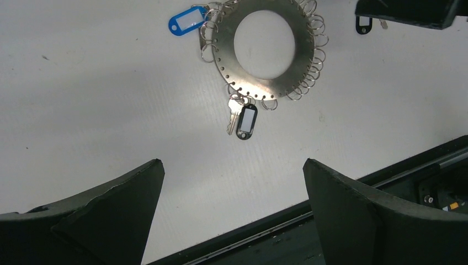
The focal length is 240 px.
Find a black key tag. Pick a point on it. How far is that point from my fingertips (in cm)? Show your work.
Where the fingertips would meet: at (234, 165), depth ≈ 14.9 cm
Black key tag: at (248, 117), depth ≈ 31.7 cm
Ahead = object depth - fingertip depth = 31.7 - 14.9 = 16.8 cm
Right of the fingertips ≈ 1.6 cm
Down from the fingertips ≈ -4.2 cm
Distance = √(ahead² + right² + down²) = √(16.8² + 1.6² + (-4.2)²) = 17.4 cm
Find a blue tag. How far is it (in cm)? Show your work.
Location: (189, 20)
Edge pixels: (169, 30), (206, 11)
Apparent size = √((206 - 169)² + (30 - 11)²) = 42 px
Actual size ≈ 4.9 cm
Distance = focal length · actual size / apparent size = 240 · 4.9 / 42 = 28.0 cm
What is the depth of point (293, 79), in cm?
32.4
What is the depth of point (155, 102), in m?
0.287
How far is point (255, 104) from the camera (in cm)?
31.9
